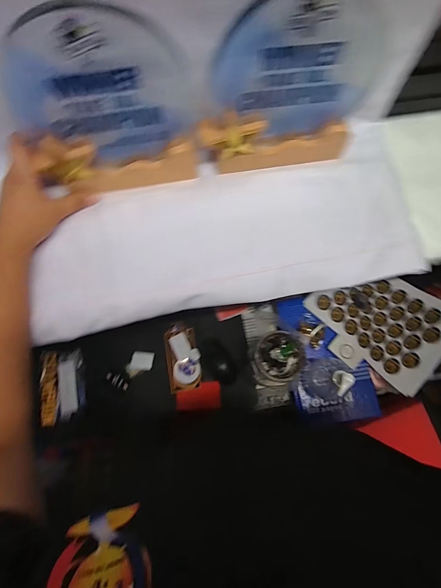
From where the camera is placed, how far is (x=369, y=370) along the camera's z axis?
0.74m

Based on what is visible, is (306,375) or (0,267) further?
(306,375)

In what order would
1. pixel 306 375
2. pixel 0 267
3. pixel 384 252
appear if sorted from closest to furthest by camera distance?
1. pixel 0 267
2. pixel 384 252
3. pixel 306 375

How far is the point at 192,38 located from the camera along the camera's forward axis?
0.983ft

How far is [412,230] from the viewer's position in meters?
0.41

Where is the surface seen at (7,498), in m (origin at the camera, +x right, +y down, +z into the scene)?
(-0.203, 0.195, 0.305)

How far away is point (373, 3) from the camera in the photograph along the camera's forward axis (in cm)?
28.5

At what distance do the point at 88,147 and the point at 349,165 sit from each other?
33.4 centimetres

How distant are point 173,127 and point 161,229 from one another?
0.387ft

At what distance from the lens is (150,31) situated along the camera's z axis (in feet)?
0.92

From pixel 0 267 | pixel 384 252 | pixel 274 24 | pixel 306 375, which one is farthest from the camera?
pixel 306 375

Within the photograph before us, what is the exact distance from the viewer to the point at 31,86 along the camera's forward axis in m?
0.30

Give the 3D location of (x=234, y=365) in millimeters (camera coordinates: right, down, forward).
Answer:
(32, 168, 748)

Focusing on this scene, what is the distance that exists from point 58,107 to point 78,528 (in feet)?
1.19

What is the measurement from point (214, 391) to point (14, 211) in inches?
21.08

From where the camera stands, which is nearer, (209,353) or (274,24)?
(274,24)

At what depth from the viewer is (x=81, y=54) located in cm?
27.6

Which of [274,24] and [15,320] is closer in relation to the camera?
[274,24]

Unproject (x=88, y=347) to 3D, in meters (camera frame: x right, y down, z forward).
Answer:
(-0.313, 0.126, 0.757)

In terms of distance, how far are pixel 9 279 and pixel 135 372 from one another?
0.44 metres

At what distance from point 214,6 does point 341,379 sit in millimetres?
546

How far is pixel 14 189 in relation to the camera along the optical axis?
356mm

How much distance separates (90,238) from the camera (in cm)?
38.4
